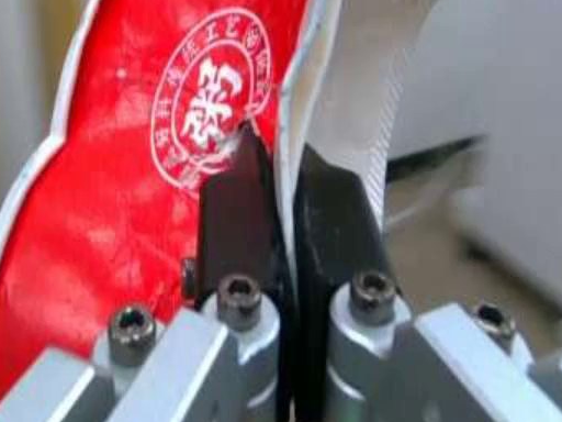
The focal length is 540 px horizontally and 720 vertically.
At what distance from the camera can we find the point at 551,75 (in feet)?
2.979

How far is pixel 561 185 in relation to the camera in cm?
93.0

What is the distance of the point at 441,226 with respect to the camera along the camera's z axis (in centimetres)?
129.4

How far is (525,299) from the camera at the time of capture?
1.076m

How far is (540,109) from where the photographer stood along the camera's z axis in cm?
93.8

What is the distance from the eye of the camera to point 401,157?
1.396 m

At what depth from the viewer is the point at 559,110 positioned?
908 mm
